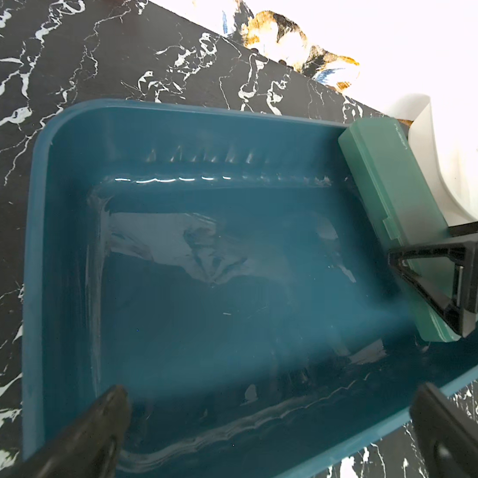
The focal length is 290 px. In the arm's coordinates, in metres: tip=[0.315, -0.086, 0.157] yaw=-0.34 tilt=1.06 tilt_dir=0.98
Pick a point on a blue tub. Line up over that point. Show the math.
Blue tub: at (211, 290)
Going straight down, the gripper lands at: (191, 411)
Gap right in the image: about 0.004 m
Gap up in the image: about 0.085 m
Image right, in the arm's axes = (cos(yaw), sin(yaw)) = (cos(-0.34), sin(-0.34)) = (0.943, -0.333)
Image up, in the arm's axes = (-sin(yaw), cos(yaw)) = (0.333, 0.943)
Move = gap right * image right + gap up * image up = 0.004 * (0.943, -0.333) + 0.085 * (0.333, 0.943) = (0.032, 0.079) m
New position = tip + move = (0.315, -0.086) + (0.032, 0.079) = (0.347, -0.007) m
Distance to move = sqrt(0.032^2 + 0.079^2) = 0.085 m
Lined up already (within 0.02 m)? 0.085 >= 0.02, so no
